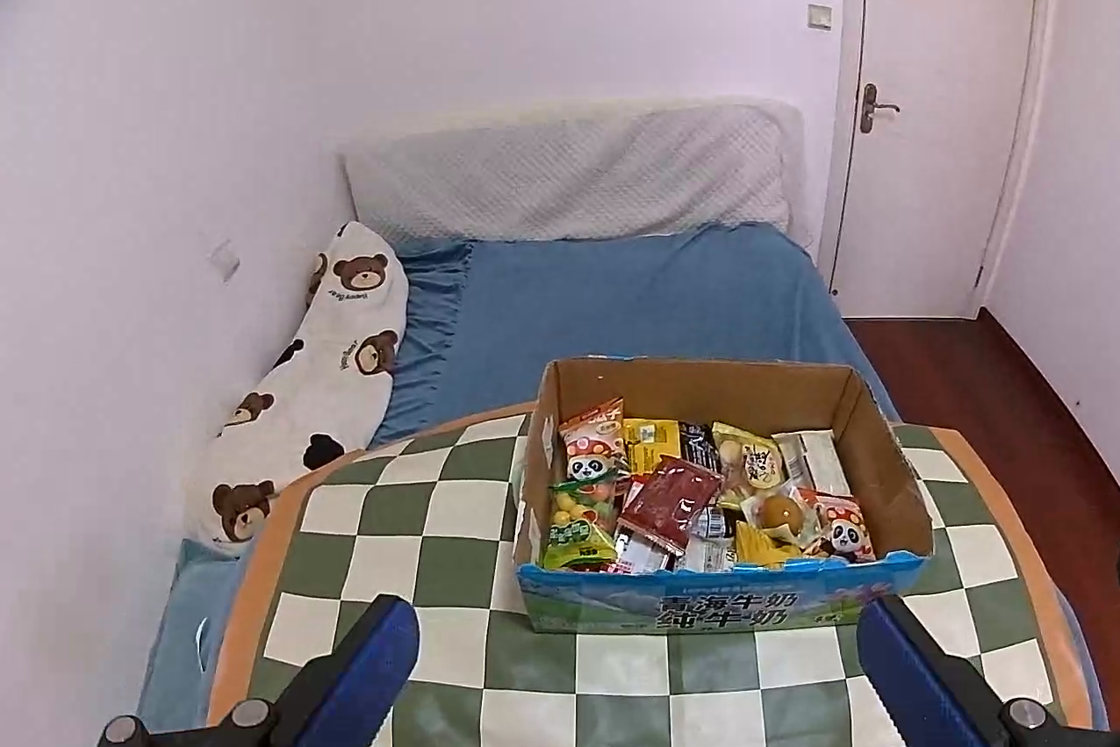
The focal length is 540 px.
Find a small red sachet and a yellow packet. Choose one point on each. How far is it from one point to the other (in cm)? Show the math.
Small red sachet: pixel (672, 496), depth ≈ 47.7 cm
Yellow packet: pixel (653, 441), depth ≈ 54.0 cm
Offset across the image ≈ 5.1 cm
Depth offset = 54.0 - 47.7 = 6.3 cm
Straight-line distance = √(offset across the image² + depth offset²) = √(5.1² + 6.3²) = 8.1 cm
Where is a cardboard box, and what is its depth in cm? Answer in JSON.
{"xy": [755, 397], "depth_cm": 56.3}
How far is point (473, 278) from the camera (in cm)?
151.8
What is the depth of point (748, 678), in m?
0.420
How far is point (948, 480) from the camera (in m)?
0.572
